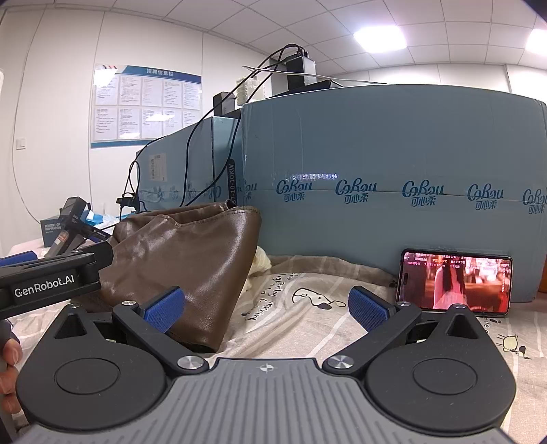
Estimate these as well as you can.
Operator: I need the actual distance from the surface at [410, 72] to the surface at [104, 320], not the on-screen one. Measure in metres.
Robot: 4.244 m
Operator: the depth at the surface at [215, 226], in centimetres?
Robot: 30.4 cm
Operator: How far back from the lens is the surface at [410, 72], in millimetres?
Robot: 2824 mm
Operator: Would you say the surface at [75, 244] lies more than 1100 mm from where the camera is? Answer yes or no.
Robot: no
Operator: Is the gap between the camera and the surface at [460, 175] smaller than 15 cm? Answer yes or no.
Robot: no
